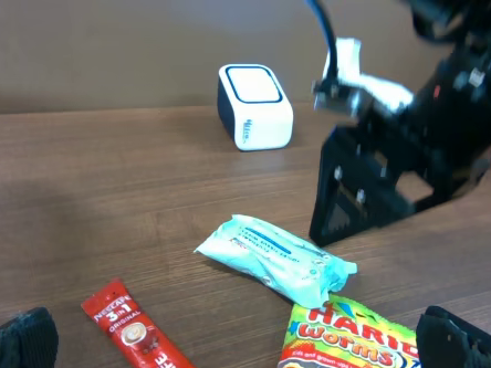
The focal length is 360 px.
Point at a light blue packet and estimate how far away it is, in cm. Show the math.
Location: (256, 248)
Endpoints: (214, 231), (338, 289)
Apparent size = √((338 - 214)² + (289 - 231)²) = 137 px
Physical size ≈ 12.2 cm
Distance = focal length · physical size / apparent size = 360 · 12.2 / 137 = 32.1 cm
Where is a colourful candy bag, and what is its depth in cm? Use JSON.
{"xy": [348, 358], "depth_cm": 24.0}
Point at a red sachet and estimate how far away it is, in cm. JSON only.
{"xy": [163, 365], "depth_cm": 24.2}
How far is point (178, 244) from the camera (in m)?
0.350
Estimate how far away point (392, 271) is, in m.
0.351
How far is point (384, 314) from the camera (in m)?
0.307
